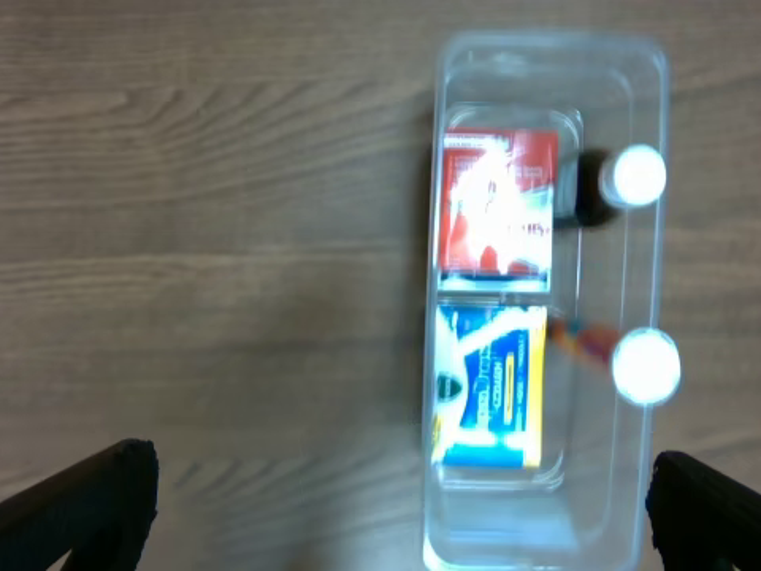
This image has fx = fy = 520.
Moving straight along its axis, the tool tip reaches the level of the bottle seen at (609, 183) after 208 millimetres.
I need to move sideways to line up with the bottle seen at (609, 183), and the move is 114 millimetres right.
